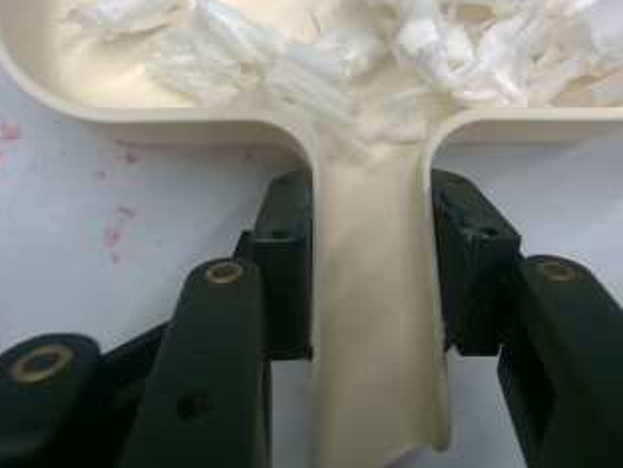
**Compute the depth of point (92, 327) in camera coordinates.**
Point (92, 327) sits about 117mm away.

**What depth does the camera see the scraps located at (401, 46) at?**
Estimated at 96mm.

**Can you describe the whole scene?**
Two black gripper jaws are closed around the handle of a cream-coloured, pan-like scoop. Crumpled, thin white pieces that look like paper or tissue lie in the wide part of the scoop. Below is a pale surface with some reddish smudges on the left.

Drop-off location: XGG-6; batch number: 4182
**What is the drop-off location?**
The drop-off location is XGG-6.

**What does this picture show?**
A black robotic gripper is holding the handle of a cream-coloured dustpan-like scoop that has crumpled white scraps in it.

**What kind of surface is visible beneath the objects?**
A white surface with reddish marks

